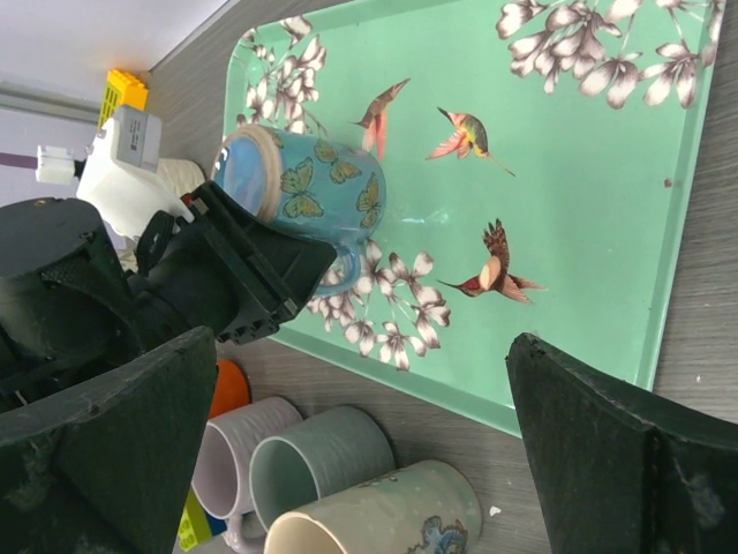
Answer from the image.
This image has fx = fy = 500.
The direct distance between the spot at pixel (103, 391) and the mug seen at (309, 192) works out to 0.269 m.
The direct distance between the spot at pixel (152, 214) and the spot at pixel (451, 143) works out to 0.213 m.
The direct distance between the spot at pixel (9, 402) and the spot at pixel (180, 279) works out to 0.101 m.
